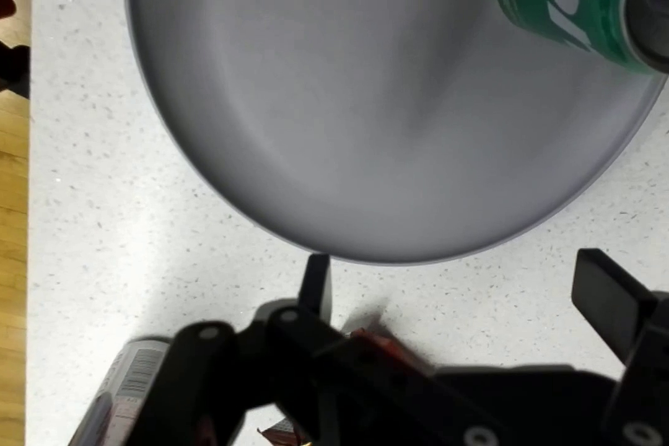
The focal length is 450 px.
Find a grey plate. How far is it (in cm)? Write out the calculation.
Position in the image: (395, 126)
Edge pixels: (170, 131), (635, 131)
Apparent span = 635 - 170 = 465 px
Real span ≈ 24.8 cm
Depth = focal length × real span / apparent span = 450 × 24.8 / 465 = 24.0 cm
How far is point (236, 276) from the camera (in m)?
0.309
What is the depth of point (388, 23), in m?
0.226
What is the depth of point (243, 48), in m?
0.228
